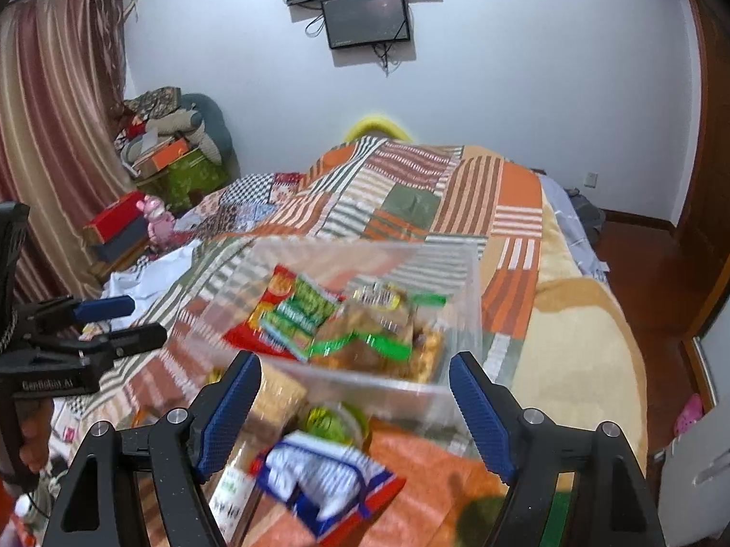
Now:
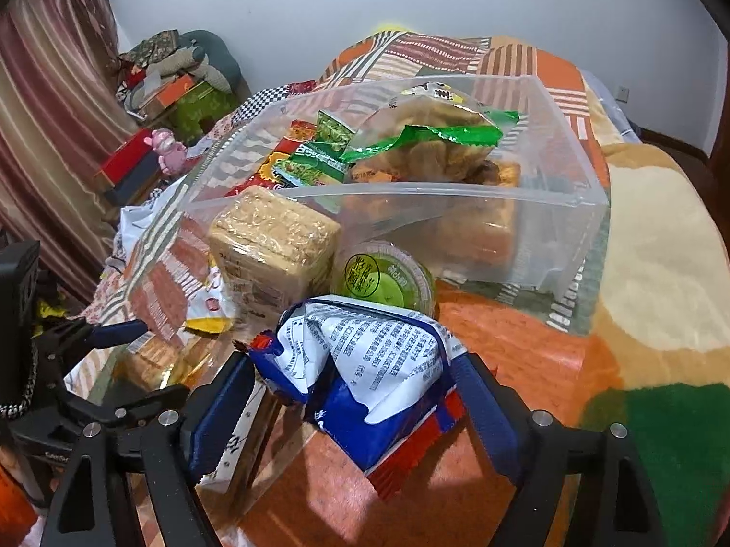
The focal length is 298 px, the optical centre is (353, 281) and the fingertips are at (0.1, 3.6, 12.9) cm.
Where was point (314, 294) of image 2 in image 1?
[289, 431]
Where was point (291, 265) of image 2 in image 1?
[276, 420]
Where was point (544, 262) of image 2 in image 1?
[446, 414]
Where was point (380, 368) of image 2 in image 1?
[324, 490]
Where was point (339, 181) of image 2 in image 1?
[308, 352]
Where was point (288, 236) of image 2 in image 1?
[274, 400]
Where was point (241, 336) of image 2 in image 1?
[240, 452]
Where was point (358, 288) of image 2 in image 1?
[316, 427]
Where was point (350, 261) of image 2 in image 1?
[312, 410]
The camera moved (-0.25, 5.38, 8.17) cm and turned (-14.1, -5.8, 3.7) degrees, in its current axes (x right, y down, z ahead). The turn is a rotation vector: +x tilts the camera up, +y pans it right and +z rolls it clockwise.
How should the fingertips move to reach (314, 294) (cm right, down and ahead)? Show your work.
Same point in image 1: (289, 431)
Lens distortion: too large to triangulate
Depth by eye ≈ 13.4 cm
Right of the camera = (x - centre x) × depth / focal length = (314 - 353) × 13.4 / 298 = -1.8 cm
Down from the camera = (y - centre y) × depth / focal length = (294 - 281) × 13.4 / 298 = 0.6 cm
From the fingertips = (right, down, depth) - fingertips = (-1.8, 0.6, 13.4) - (0.1, 3.6, 12.9) = (-1.9, -3.0, 0.5) cm
Between the fingers? no
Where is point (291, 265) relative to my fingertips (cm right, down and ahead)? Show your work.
Same point in image 1: (276, 420)
Lens distortion: too large to triangulate
Depth by eye ≈ 11.8 cm
Right of the camera = (x - centre x) × depth / focal length = (291 - 353) × 11.8 / 298 = -2.5 cm
Down from the camera = (y - centre y) × depth / focal length = (265 - 281) × 11.8 / 298 = -0.6 cm
From the fingertips = (right, down, depth) - fingertips = (-2.5, -0.6, 11.8) - (0.1, 3.6, 12.9) = (-2.6, -4.2, -1.1) cm
Between the fingers? no
